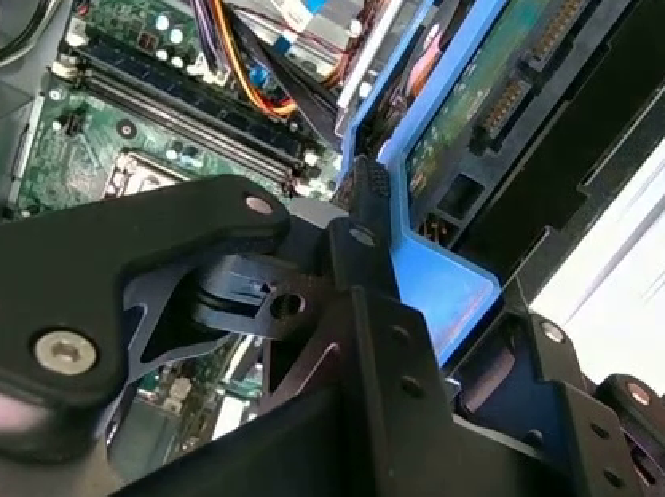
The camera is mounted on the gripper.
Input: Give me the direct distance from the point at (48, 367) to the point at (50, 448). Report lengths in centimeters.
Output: 0.9 centimeters
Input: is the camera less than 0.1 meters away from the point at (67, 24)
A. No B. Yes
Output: A.
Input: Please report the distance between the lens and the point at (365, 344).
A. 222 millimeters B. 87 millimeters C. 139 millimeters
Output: B.
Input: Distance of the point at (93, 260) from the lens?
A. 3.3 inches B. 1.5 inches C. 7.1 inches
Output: A.
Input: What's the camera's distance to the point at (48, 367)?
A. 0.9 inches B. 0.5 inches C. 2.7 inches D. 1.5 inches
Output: C.
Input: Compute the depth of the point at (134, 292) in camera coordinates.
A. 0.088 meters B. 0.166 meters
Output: A.
